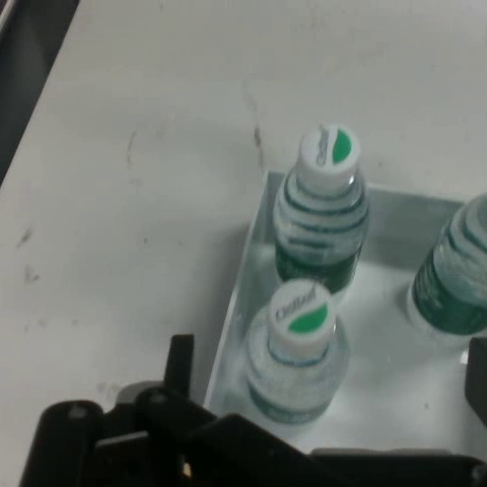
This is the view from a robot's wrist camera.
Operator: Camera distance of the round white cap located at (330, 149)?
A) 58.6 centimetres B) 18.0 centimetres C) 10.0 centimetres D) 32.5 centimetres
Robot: D)
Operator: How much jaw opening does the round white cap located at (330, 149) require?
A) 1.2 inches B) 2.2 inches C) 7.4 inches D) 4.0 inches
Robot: A)
